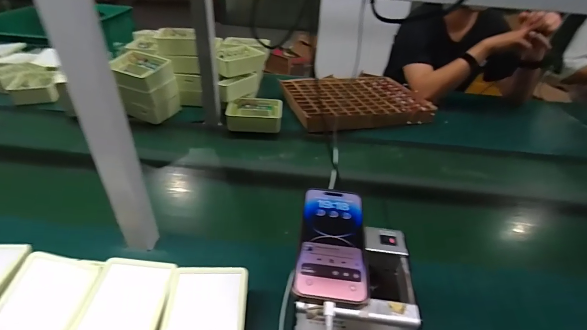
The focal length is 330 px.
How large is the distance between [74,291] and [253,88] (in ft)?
2.217

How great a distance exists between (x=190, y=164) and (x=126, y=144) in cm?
29.9

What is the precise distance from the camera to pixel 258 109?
0.904 metres

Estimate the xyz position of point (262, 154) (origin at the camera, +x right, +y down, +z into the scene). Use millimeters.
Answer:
(-77, -27, 807)

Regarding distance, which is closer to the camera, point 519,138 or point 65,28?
point 65,28

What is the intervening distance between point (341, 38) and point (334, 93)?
4.407 feet

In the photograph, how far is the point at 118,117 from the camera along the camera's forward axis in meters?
0.423

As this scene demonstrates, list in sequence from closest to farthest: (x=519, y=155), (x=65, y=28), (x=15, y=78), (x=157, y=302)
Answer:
(x=65, y=28)
(x=157, y=302)
(x=519, y=155)
(x=15, y=78)

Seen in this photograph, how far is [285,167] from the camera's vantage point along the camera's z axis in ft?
2.339

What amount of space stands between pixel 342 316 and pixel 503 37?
993 millimetres

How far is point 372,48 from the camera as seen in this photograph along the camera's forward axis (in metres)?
2.226

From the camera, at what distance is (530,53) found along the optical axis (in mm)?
968

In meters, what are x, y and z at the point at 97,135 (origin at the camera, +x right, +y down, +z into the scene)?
(-0.248, -0.037, 0.413)

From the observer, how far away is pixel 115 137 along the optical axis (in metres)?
0.424

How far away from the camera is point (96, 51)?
0.373 metres

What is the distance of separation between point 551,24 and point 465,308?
2.706 ft

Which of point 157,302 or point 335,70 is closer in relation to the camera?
point 157,302

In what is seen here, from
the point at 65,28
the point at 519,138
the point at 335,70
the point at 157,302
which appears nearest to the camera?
the point at 65,28

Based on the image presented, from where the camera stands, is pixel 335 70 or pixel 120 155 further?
pixel 335 70

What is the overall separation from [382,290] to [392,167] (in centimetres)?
47.3

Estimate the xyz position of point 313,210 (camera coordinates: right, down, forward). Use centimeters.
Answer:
(2.5, 5.8, 41.6)

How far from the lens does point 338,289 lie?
1.089ft

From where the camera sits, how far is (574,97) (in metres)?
1.470
